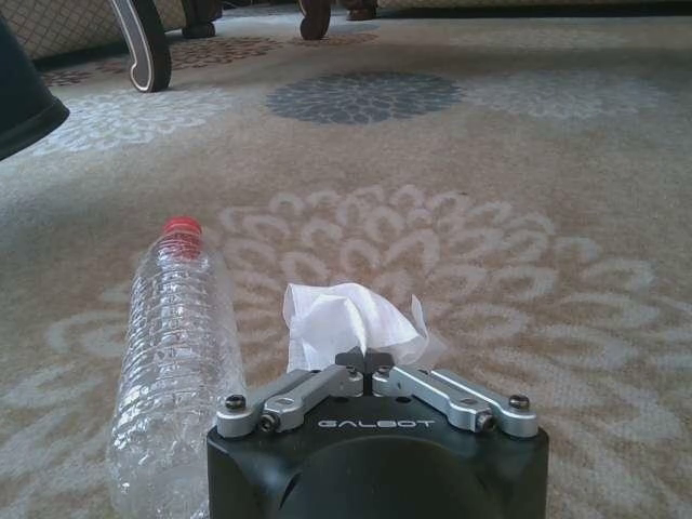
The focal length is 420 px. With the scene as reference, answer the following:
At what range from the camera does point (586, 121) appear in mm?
595

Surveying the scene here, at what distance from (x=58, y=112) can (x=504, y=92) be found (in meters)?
0.673

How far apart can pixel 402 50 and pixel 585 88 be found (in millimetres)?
564

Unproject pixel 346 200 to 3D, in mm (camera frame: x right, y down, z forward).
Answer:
(6, -64, 444)

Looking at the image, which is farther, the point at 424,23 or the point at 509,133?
the point at 424,23

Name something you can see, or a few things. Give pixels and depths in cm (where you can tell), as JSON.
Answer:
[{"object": "bottle", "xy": [178, 334], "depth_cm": 22.0}, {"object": "white paper wad", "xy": [346, 318]}]

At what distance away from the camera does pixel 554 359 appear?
255 mm

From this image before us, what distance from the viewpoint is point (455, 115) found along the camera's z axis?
0.657 meters

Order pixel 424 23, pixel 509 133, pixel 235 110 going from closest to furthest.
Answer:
pixel 509 133 → pixel 235 110 → pixel 424 23

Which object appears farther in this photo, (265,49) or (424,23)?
(424,23)

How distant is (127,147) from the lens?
63.0cm

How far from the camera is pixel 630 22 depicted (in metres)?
1.326

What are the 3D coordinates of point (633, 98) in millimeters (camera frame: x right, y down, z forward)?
(468, -261, 671)

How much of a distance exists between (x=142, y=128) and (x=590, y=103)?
2.403 ft

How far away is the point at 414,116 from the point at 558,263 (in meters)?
0.408

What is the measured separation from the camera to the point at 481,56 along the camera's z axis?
3.346ft

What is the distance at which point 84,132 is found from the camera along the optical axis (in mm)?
712

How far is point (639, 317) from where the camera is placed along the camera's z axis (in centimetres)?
27.9
